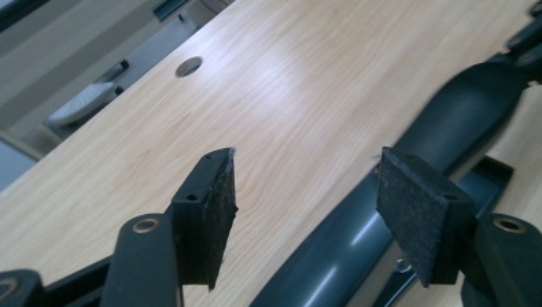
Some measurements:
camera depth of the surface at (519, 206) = 20 centimetres
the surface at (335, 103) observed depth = 32 centimetres
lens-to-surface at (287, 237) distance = 25 centimetres
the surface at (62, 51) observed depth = 123 centimetres
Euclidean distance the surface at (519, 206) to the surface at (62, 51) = 152 centimetres
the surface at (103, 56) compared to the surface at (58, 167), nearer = the surface at (58, 167)
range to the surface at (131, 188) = 36 centimetres
